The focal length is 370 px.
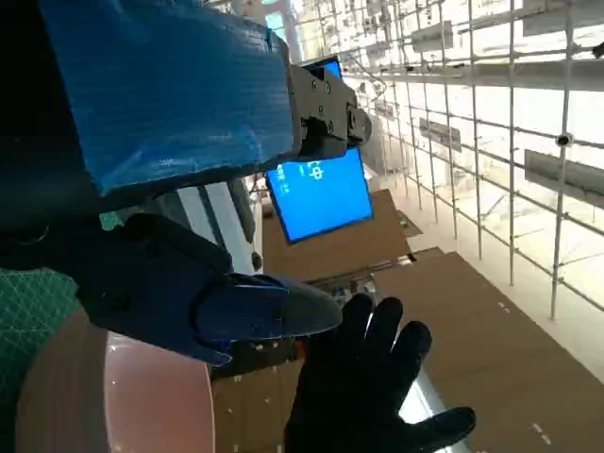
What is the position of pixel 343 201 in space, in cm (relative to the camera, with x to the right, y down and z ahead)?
(15.8, -10.0, 135.7)

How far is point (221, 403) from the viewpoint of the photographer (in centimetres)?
252.8

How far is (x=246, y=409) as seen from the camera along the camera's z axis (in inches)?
96.91

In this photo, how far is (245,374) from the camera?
2749 mm

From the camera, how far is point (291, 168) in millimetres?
1300

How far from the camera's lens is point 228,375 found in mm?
2771

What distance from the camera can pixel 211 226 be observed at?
1.170 m

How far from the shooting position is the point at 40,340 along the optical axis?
280mm

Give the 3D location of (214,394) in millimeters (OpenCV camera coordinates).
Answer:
(-608, 1174, 2603)

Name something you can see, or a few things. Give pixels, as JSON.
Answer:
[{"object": "bowl", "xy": [123, 405]}]

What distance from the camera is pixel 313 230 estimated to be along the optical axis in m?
1.377
